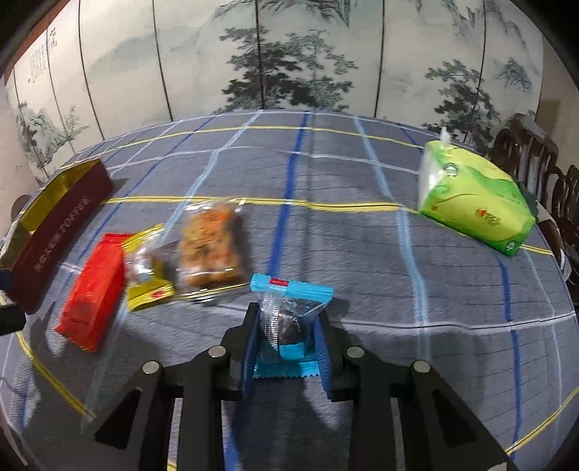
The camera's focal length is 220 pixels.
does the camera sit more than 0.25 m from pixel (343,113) yes
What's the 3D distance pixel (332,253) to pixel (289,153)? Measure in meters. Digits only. 0.169
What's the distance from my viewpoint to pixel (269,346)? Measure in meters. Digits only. 0.101
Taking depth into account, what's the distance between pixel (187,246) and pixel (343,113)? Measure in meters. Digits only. 0.440
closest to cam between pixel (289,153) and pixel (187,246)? pixel (187,246)
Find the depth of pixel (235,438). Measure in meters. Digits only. 0.081
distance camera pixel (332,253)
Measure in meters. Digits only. 0.157
